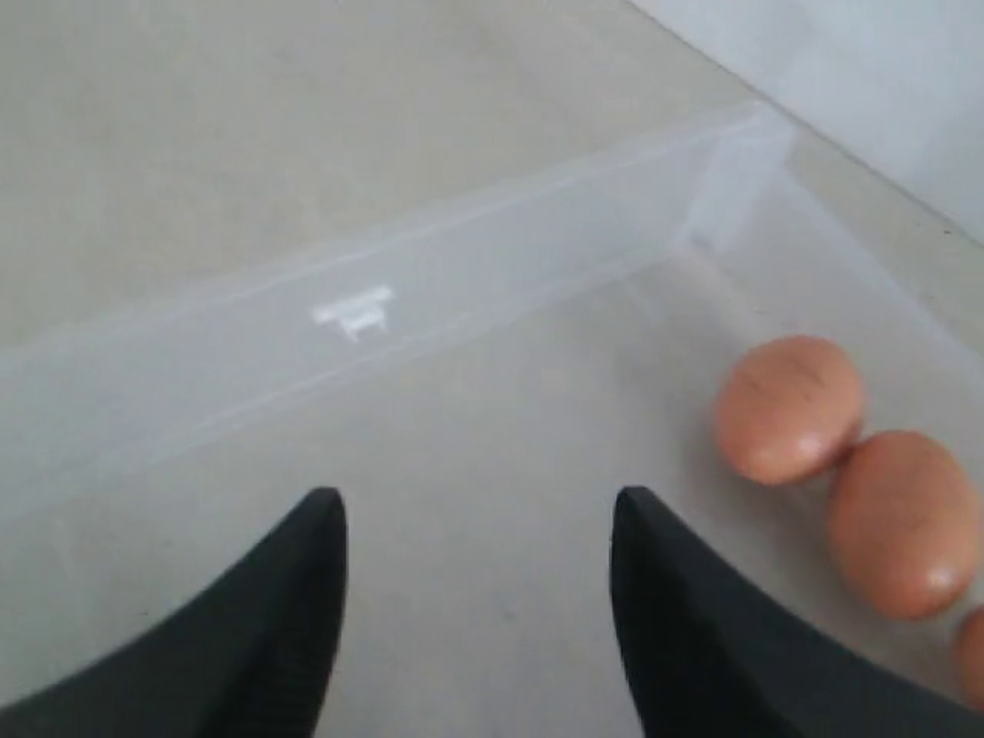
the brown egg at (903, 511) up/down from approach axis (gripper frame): 2.1 inches down
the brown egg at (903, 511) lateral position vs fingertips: 4.8 inches right
